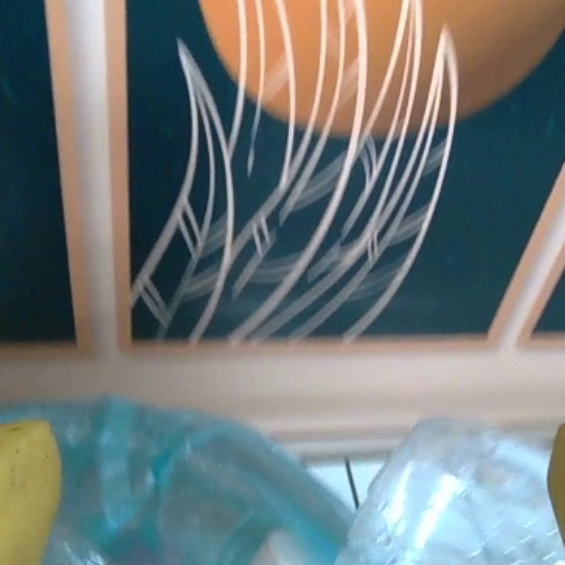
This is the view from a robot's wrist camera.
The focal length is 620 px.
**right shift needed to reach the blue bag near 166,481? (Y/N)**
N.

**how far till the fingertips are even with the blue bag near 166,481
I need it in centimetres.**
9.2 cm.

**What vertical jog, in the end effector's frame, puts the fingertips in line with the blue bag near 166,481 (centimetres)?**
11.2 cm down.

